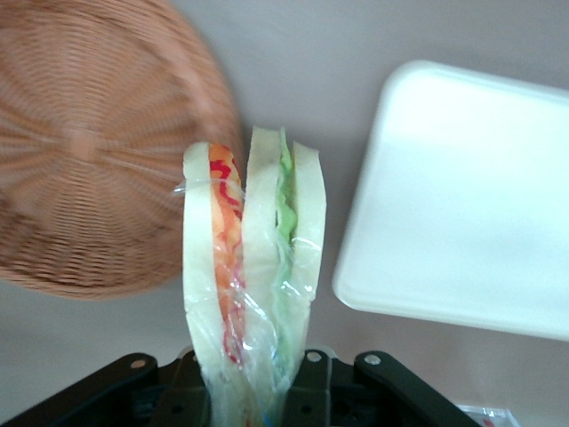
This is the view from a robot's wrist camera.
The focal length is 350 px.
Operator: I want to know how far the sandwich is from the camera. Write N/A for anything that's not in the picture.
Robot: 12.0 centimeters
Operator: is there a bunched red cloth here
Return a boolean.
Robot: false
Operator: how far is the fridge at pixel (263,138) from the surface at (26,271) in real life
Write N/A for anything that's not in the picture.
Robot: N/A
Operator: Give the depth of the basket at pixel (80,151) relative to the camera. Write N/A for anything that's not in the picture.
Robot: 32.6 centimeters
